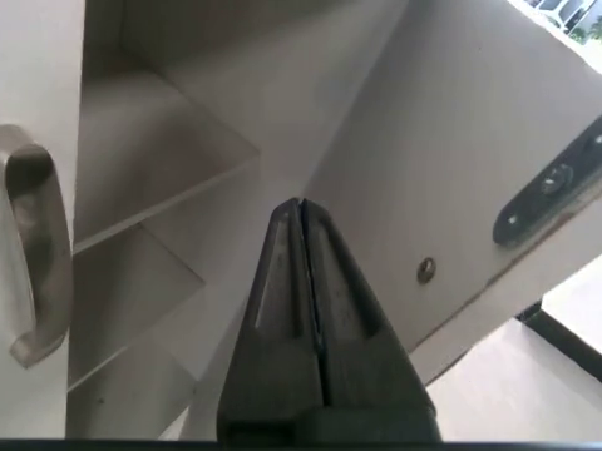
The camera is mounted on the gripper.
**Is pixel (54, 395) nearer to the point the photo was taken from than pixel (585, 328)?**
yes

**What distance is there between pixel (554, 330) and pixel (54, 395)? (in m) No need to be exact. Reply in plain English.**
~1.4 m

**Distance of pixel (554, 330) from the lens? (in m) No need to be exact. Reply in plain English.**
Roughly 1.3 m.

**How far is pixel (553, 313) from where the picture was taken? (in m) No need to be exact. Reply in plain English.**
1.3 m, roughly.

